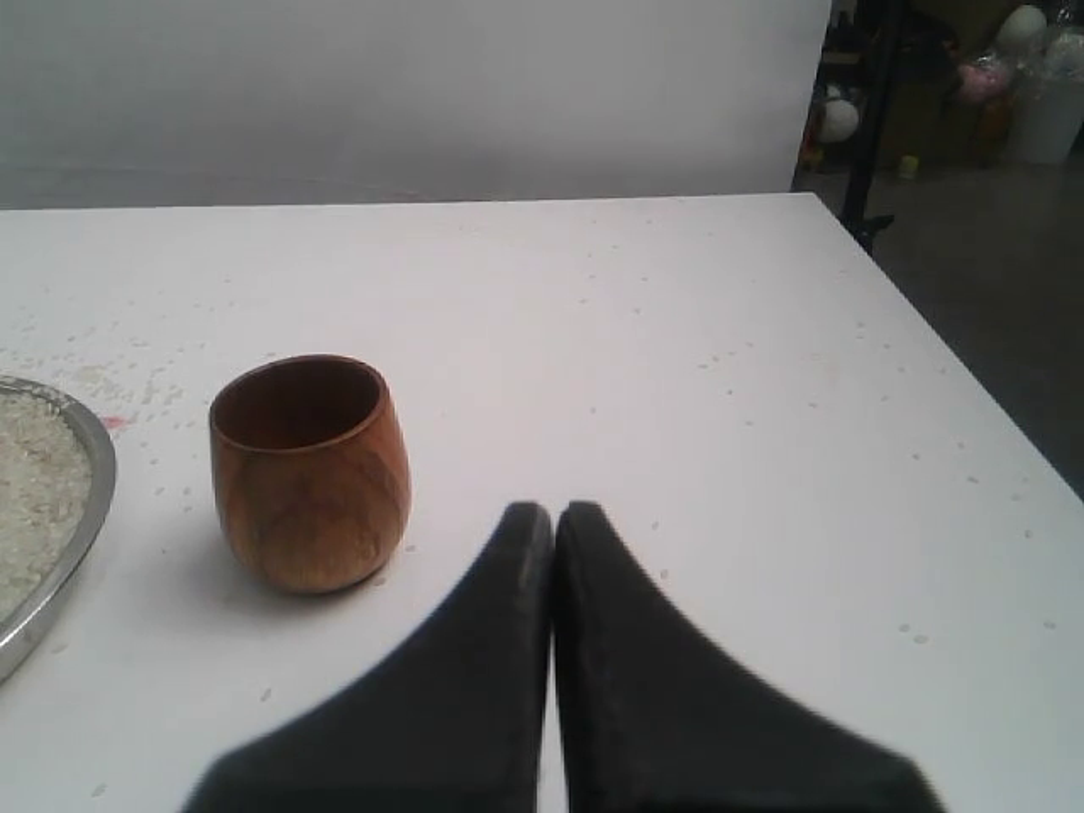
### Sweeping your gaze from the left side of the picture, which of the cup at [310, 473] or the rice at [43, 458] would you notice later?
the cup

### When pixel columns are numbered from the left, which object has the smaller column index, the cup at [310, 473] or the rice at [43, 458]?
the rice

